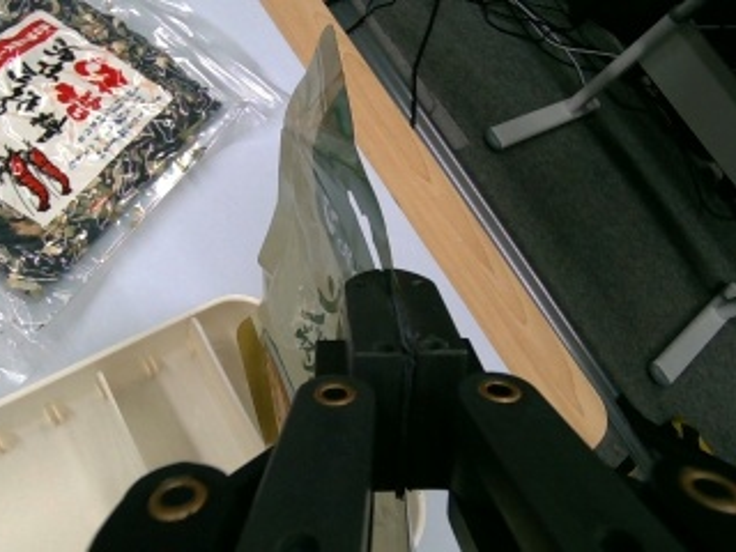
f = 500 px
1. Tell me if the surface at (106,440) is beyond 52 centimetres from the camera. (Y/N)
N.
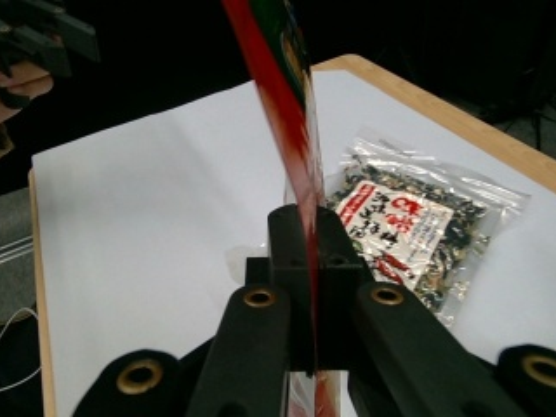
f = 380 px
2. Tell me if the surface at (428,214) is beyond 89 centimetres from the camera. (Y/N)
N.
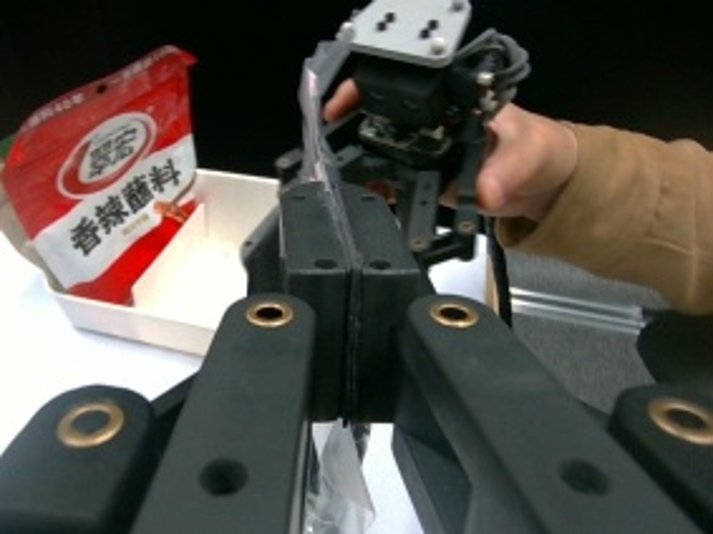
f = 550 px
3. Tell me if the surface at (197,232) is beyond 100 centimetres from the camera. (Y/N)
N.
